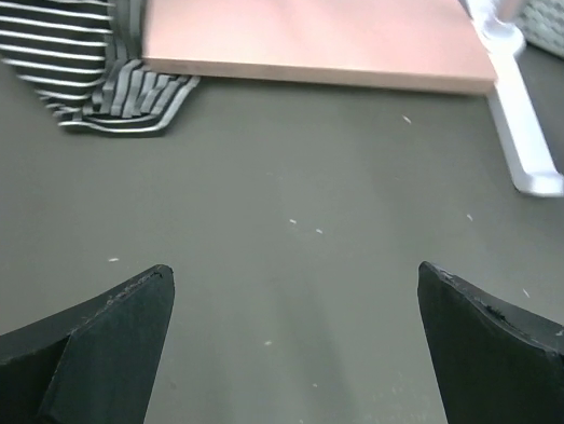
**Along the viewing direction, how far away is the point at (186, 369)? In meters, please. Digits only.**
0.261

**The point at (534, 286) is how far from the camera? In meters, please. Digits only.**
0.320

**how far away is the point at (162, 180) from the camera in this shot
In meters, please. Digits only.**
0.322

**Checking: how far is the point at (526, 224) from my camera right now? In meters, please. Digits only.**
0.347

